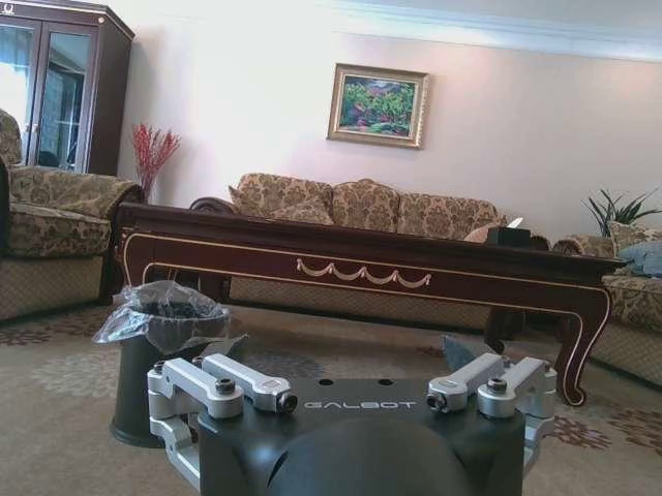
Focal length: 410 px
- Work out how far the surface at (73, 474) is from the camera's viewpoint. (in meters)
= 0.69
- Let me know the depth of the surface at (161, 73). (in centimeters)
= 353
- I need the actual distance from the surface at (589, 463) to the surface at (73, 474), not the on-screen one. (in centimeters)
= 110
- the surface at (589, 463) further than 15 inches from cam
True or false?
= True
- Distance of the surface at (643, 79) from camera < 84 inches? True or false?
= False
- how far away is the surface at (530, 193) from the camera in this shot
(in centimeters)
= 342
